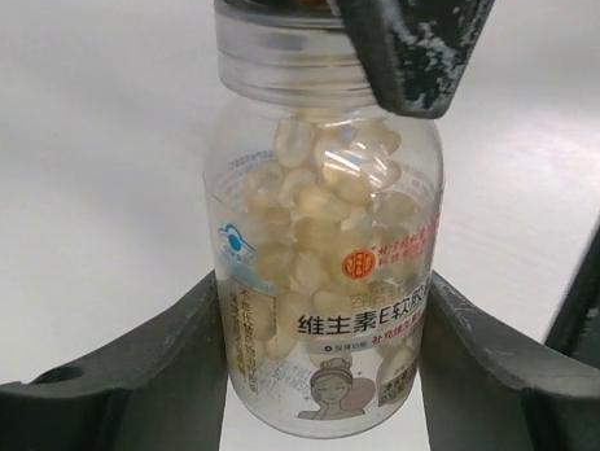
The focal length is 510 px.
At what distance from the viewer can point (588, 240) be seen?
36.4 cm

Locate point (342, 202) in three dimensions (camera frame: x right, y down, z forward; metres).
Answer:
(0.008, -0.004, 0.092)

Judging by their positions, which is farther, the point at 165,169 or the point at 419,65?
the point at 165,169

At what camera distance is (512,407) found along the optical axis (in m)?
0.064

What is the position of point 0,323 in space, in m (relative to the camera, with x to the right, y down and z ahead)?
(-0.264, 0.086, 0.464)

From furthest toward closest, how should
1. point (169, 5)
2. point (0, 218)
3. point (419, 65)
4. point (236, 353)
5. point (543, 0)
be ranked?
point (0, 218)
point (169, 5)
point (543, 0)
point (236, 353)
point (419, 65)

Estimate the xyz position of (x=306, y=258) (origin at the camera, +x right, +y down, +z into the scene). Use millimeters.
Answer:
(1, 6, 96)

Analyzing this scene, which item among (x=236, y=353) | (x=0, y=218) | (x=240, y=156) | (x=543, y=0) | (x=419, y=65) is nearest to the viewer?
(x=419, y=65)

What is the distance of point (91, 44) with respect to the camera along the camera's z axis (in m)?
0.444

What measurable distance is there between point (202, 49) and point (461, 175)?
0.772ft

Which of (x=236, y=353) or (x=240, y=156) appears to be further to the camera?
(x=236, y=353)

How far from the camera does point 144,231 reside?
1.429 ft

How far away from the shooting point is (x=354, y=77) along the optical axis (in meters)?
0.083

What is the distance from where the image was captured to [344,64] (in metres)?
0.082

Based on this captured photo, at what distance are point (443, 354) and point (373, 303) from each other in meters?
0.020

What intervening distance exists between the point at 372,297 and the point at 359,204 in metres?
0.020

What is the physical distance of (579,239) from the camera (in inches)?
14.39

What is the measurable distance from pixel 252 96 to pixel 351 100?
0.018 metres

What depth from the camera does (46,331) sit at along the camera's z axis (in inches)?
17.93

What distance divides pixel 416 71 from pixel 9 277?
0.479m

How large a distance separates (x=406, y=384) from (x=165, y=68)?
37.8 cm

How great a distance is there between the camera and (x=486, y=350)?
83mm

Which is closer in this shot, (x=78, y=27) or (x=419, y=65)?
(x=419, y=65)
